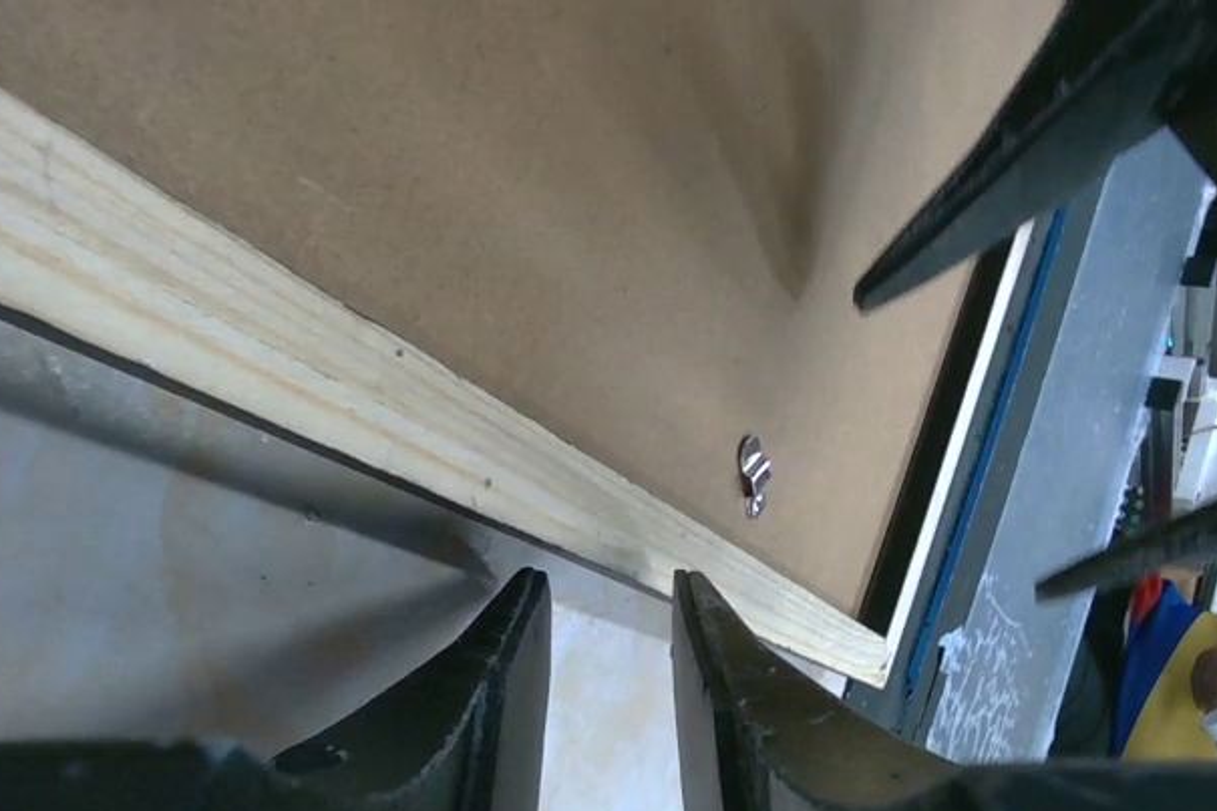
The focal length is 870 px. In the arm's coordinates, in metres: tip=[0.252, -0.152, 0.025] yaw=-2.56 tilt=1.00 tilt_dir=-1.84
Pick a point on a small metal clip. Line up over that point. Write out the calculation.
Small metal clip: at (755, 463)
Going straight down, the gripper lands at: (611, 595)
Gap right in the picture ≈ 0.061 m
Gap up in the picture ≈ 0.010 m
Picture right, in the arm's axes = (cos(yaw), sin(yaw)) = (cos(-2.56), sin(-2.56)) = (-0.836, -0.549)
Picture up, in the arm's axes = (-sin(yaw), cos(yaw)) = (0.549, -0.836)
Move = gap right × picture right + gap up × picture up = 0.061 × (-0.836, -0.549) + 0.010 × (0.549, -0.836) = (-0.046, -0.042) m
New position = tip + move = (0.252, -0.152) + (-0.046, -0.042) = (0.206, -0.194) m
Distance to move = √((-0.046)² + (-0.042)²) = 0.062 m
Lined up to begin with (within 0.02 m)? 0.062 ≥ 0.02, so no
